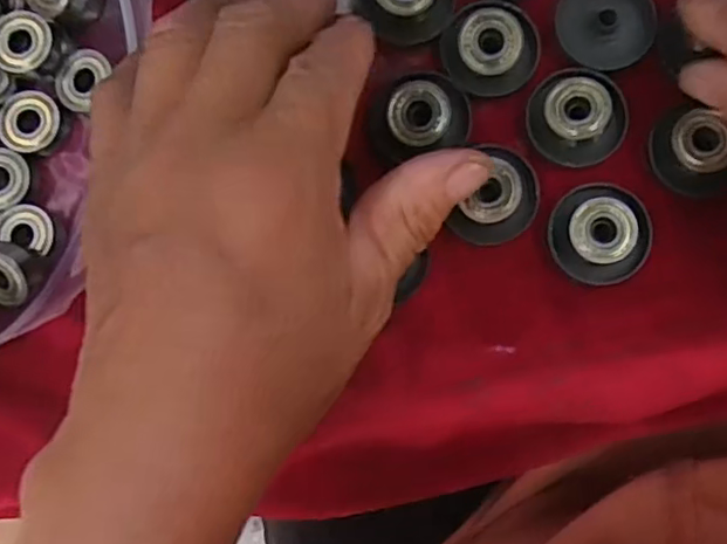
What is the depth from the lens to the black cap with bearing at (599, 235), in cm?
21.9
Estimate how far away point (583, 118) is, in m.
0.21
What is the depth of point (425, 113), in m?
0.21
